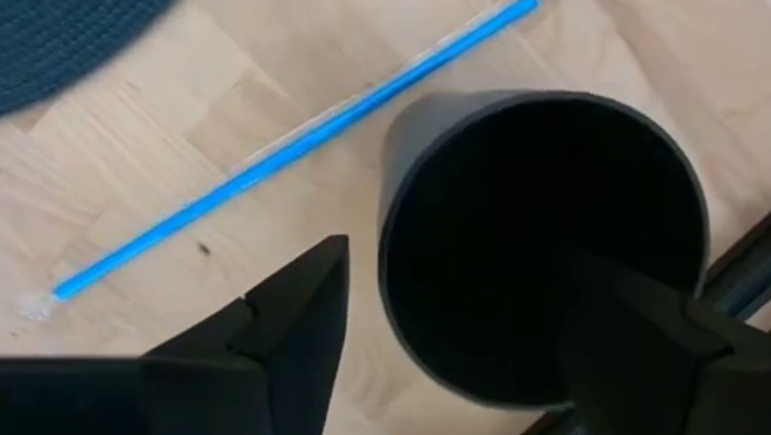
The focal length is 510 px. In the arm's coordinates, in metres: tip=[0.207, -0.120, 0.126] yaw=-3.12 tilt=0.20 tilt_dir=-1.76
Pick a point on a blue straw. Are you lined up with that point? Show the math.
Blue straw: at (317, 136)
Going straight down, the gripper lands at: (404, 157)
Error right in the picture ≈ -0.040 m
Error up in the picture ≈ 0.011 m
Picture right, in the arm's axes = (cos(yaw), sin(yaw)) = (cos(-3.12), sin(-3.12)) = (-1.000, -0.022)
Picture up, in the arm's axes = (-sin(yaw), cos(yaw)) = (0.022, -1.000)
Move = error right * picture right + error up * picture up = -0.040 * (-1.000, -0.022) + 0.011 * (0.022, -1.000) = (0.040, -0.010) m
Target = tip + move = (0.207, -0.120) + (0.040, -0.010) = (0.247, -0.130) m
Length of the move = sqrt(0.040^2 + (-0.010)^2) = 0.041 m
Lined up (within 0.02 m)? 0.041 >= 0.02, so no
